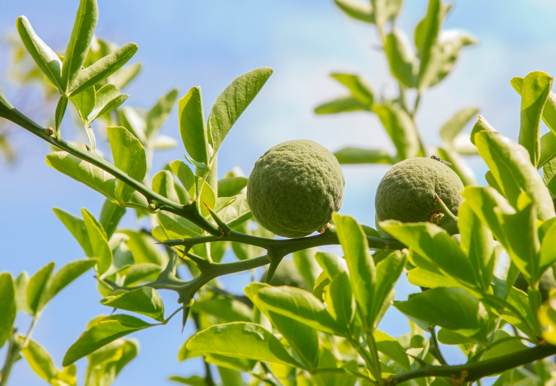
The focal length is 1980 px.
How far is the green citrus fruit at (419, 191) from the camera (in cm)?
77.3
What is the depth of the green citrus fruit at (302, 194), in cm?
77.1
